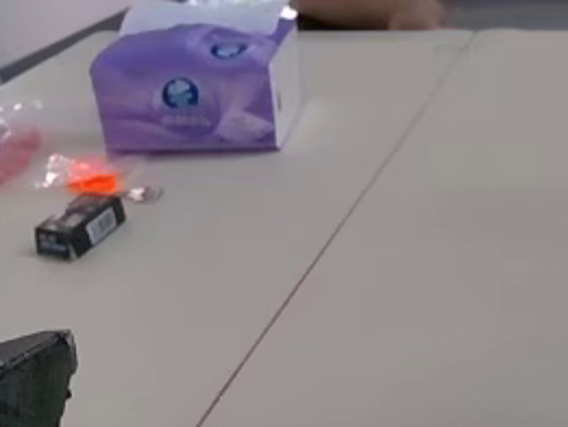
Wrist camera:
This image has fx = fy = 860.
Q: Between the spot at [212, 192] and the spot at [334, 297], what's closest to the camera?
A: the spot at [334, 297]
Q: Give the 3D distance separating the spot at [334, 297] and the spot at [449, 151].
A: 6.5 inches
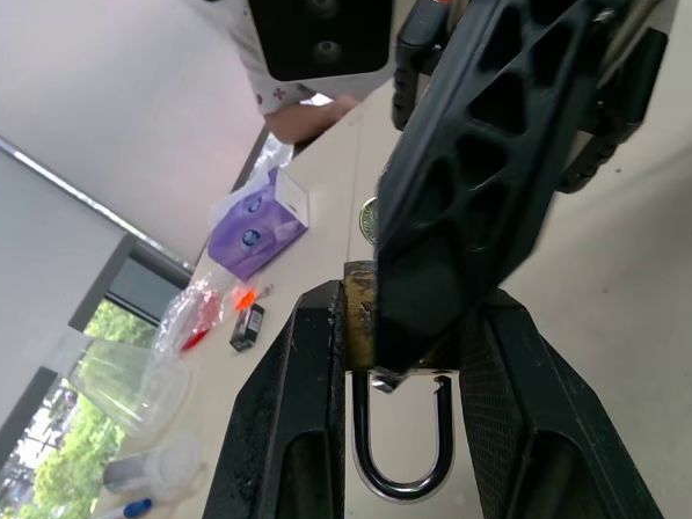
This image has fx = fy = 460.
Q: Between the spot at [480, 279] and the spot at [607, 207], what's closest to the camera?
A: the spot at [480, 279]
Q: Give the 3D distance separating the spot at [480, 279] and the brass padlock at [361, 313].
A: 0.9 inches
